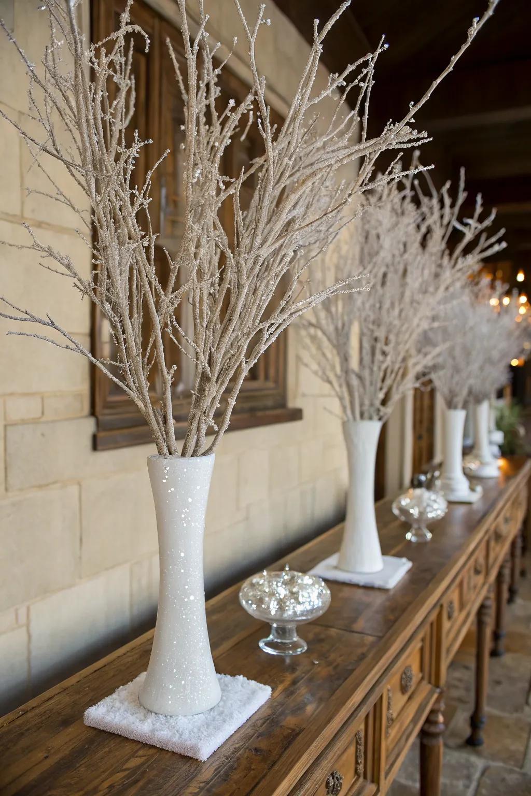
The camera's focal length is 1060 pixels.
the white vase near (181,590) span ... 1.2 feet
the fluffy white mat near (180,727) maximum length ... 0.9 feet
the fluffy white mat near (180,727) distance from viewpoint ... 5.0 feet
